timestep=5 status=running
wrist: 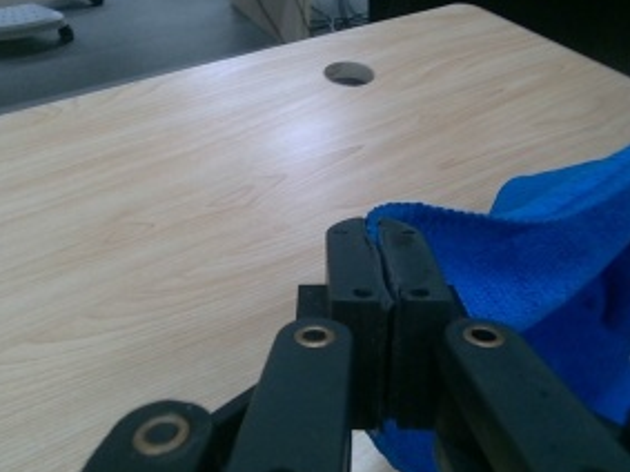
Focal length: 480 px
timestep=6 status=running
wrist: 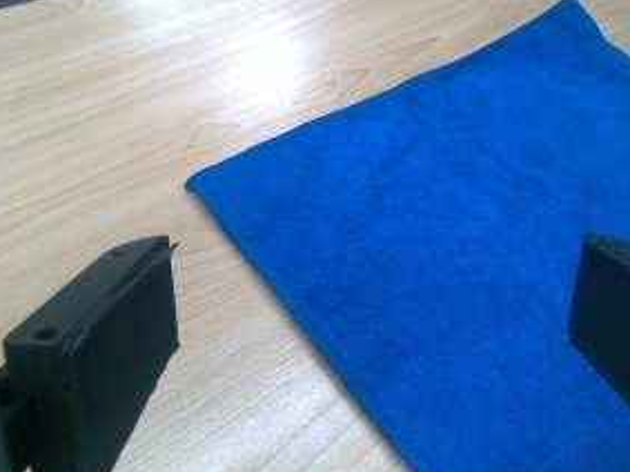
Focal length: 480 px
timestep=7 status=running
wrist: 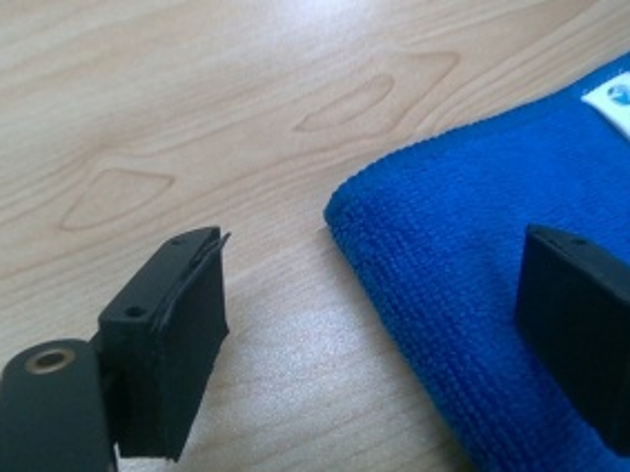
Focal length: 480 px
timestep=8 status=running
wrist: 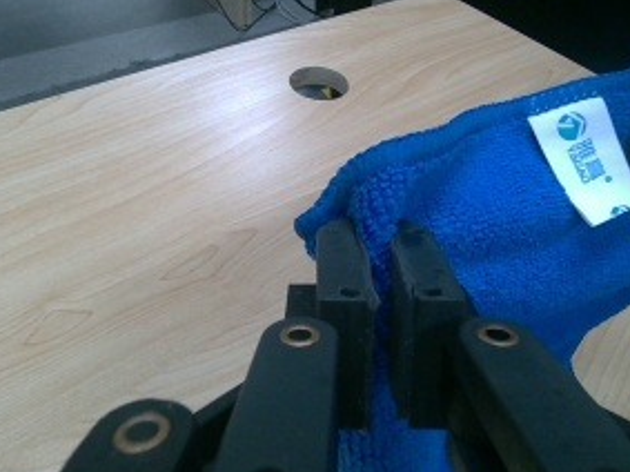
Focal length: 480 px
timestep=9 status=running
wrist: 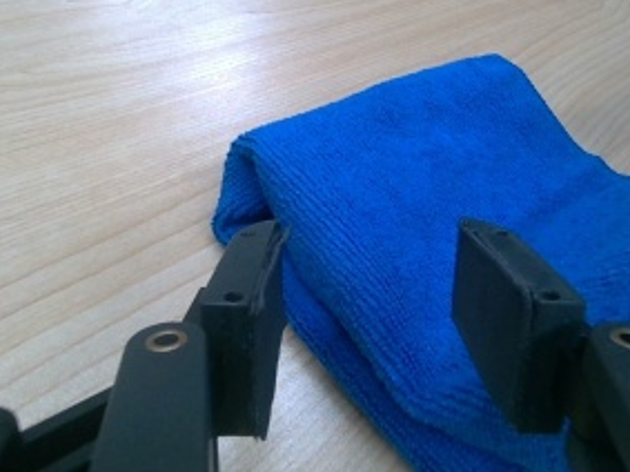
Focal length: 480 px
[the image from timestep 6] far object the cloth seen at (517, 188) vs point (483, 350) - the cloth seen at (517, 188)
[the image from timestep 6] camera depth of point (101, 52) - 30 cm
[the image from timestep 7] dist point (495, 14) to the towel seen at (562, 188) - 8 cm
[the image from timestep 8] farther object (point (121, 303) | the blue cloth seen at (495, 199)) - point (121, 303)
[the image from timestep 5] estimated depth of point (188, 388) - 24 cm
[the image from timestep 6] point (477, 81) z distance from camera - 31 cm
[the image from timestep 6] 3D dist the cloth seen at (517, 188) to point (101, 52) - 26 cm
